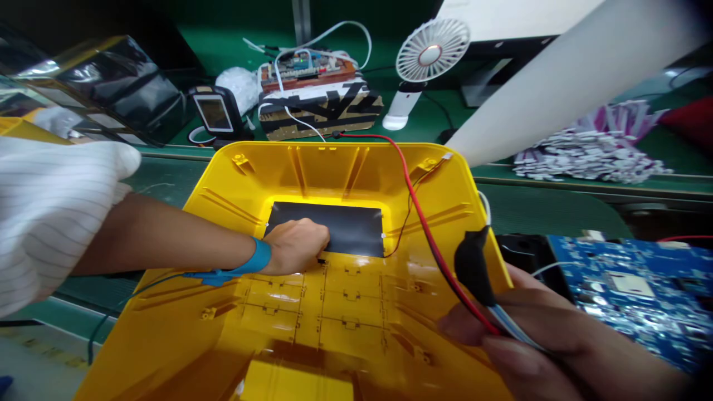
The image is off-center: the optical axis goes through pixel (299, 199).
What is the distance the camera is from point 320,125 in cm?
37.8

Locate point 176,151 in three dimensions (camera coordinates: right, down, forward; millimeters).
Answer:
(-315, -162, 450)

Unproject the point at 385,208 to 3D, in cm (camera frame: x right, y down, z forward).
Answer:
(15.0, 2.2, 30.2)

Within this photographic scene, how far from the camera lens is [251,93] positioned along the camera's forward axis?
45.9 centimetres

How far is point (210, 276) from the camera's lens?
0.148 metres

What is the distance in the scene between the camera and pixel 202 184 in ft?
0.566

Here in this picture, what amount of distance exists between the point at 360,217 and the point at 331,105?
44.6 centimetres

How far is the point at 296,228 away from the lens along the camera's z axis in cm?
20.7

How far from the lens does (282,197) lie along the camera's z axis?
342 millimetres

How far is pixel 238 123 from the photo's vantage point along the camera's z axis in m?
0.379

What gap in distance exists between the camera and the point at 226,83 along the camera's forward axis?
1.426 feet

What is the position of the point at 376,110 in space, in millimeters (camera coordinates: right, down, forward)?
(156, -233, 350)

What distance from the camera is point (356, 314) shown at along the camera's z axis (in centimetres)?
23.4
